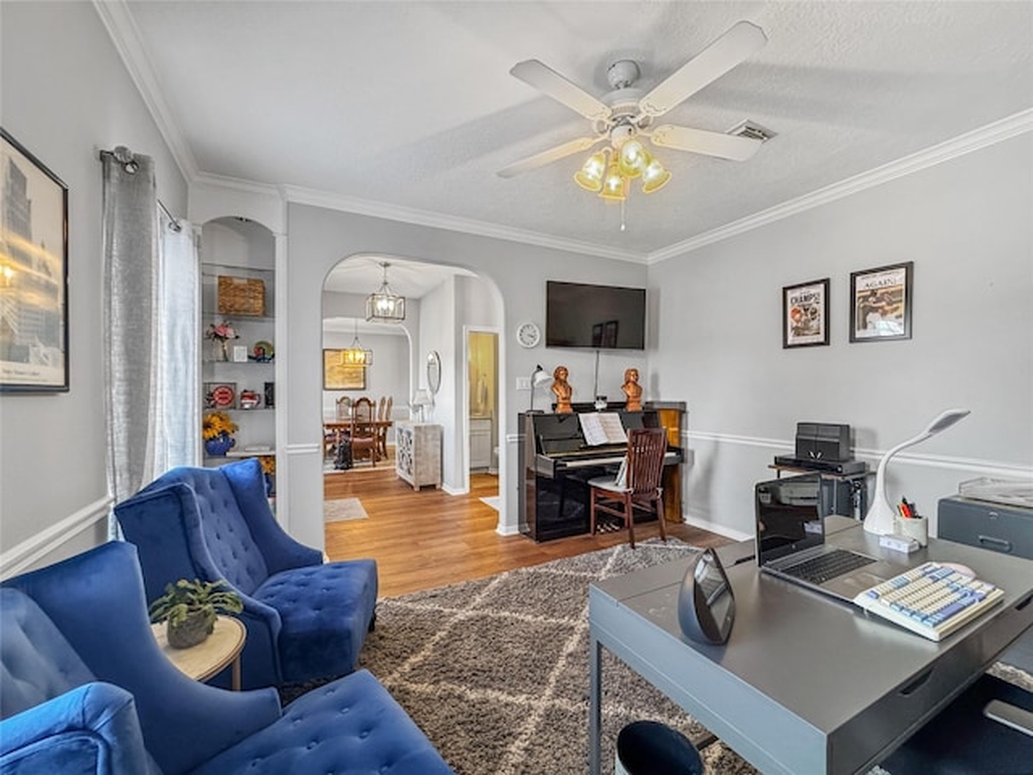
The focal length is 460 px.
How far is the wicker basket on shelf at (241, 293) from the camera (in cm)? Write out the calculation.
Edge pixels: (216, 296), (266, 296)
Real size: about 34.6 cm
Size in pixels = 266 - 216 = 50 px
Depth = focal length * real size / size in pixels = 460 * 34.6 / 50 = 318.3 cm
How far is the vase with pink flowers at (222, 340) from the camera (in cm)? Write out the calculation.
Edge pixels: (222, 320), (222, 361)
Real size: about 28.4 cm
Size in pixels = 361 - 320 = 41 px
Depth = focal length * real size / size in pixels = 460 * 28.4 / 41 = 318.6 cm
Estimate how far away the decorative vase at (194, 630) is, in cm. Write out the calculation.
Edge pixels: (166, 637), (217, 619)
Real size: about 16.1 cm
Size in pixels = sqrt((217 - 166)^2 + (637 - 619)^2) = 54 px
Depth = focal length * real size / size in pixels = 460 * 16.1 / 54 = 137.1 cm
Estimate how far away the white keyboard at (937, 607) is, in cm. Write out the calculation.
Edge pixels: (853, 601), (1003, 591)
Real size: about 37.1 cm
Size in pixels = sqrt((1003 - 853)^2 + (601 - 591)^2) = 150 px
Depth = focal length * real size / size in pixels = 460 * 37.1 / 150 = 113.8 cm
